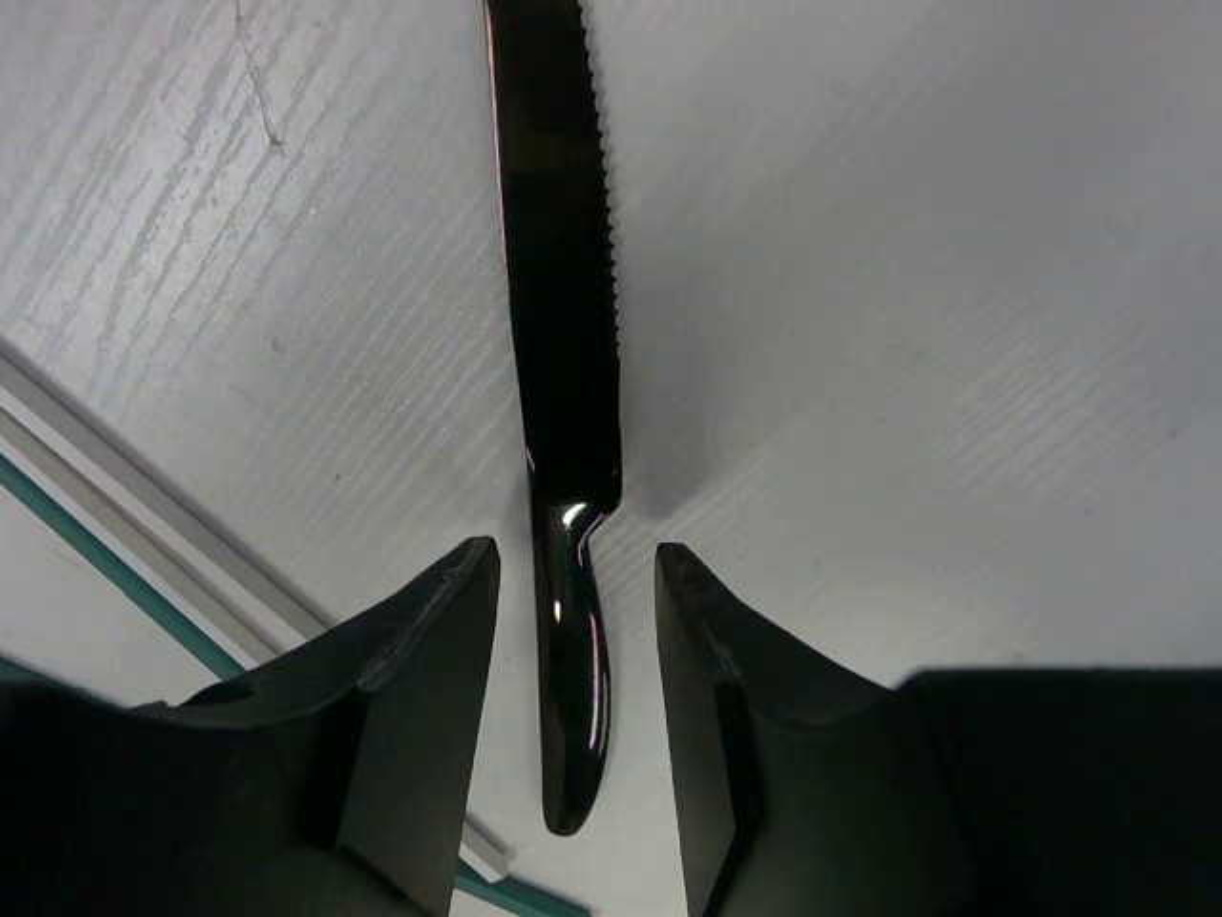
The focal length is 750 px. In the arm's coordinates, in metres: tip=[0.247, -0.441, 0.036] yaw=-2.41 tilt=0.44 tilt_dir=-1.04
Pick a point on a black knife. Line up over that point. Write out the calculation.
Black knife: at (562, 287)
Going straight down, the gripper lands at: (572, 537)
Error right in the picture ≈ -0.001 m
Error up in the picture ≈ 0.052 m
Picture right, in the arm's axes = (cos(yaw), sin(yaw)) = (cos(-2.41), sin(-2.41)) = (-0.744, -0.668)
Picture up, in the arm's axes = (-sin(yaw), cos(yaw)) = (0.668, -0.744)
Move = error right × picture right + error up × picture up = -0.001 × (-0.744, -0.668) + 0.052 × (0.668, -0.744) = (0.035, -0.038) m
New position = tip + move = (0.247, -0.441) + (0.035, -0.038) = (0.282, -0.479) m
Distance to move = √(0.035² + (-0.038)²) = 0.052 m
Lined up already (within 0.02 m)? 0.052 ≥ 0.02, so no
